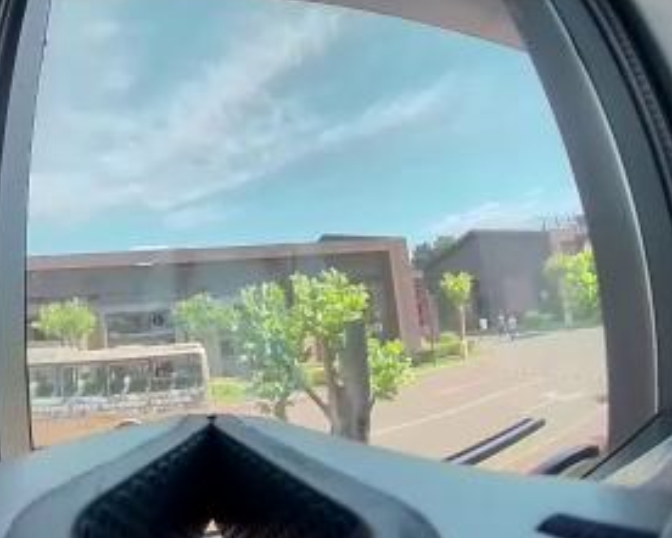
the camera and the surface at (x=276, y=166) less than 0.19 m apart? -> no
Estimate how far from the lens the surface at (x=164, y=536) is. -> around 0.076 m
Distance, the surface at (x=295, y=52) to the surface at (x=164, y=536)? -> around 0.523 m
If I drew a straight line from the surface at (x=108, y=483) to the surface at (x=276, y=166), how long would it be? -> around 0.427 m
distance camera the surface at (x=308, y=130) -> around 0.467 m
